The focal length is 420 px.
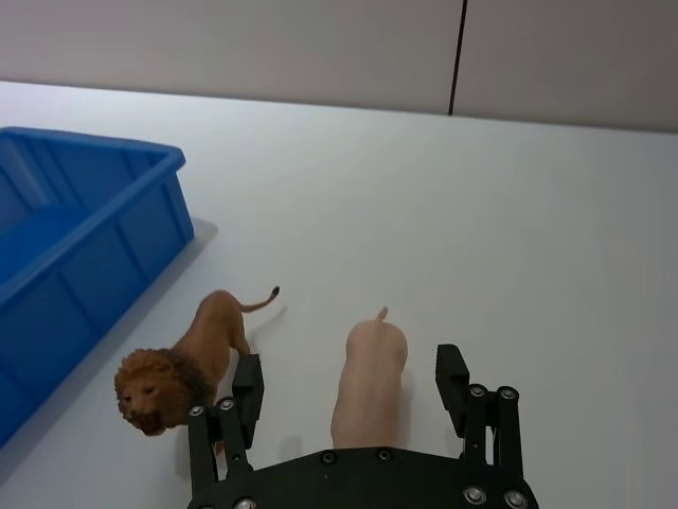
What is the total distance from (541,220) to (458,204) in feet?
0.214

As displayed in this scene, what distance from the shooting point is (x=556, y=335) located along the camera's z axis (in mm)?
246

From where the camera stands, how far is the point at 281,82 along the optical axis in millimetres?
516

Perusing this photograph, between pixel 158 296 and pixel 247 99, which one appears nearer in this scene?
pixel 158 296

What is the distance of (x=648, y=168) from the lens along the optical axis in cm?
36.6

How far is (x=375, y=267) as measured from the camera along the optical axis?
29.8 centimetres

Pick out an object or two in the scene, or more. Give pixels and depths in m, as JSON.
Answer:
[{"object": "white table", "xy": [551, 212], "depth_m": 0.330}]

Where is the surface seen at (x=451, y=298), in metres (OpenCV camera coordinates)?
(0.075, 0.028, 0.272)

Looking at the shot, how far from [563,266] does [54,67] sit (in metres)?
0.703

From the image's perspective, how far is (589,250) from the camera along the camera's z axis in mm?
296

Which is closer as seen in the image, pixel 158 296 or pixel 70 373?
pixel 70 373

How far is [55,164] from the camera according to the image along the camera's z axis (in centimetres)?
33.6

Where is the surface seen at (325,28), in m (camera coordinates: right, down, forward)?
(-0.012, -0.251, 0.458)

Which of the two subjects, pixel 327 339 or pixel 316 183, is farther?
pixel 316 183

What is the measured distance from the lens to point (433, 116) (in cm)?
47.3

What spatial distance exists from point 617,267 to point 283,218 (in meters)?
0.247

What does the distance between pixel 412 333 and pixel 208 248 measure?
0.555ft

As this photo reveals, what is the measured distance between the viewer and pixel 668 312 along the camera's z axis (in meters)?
0.254
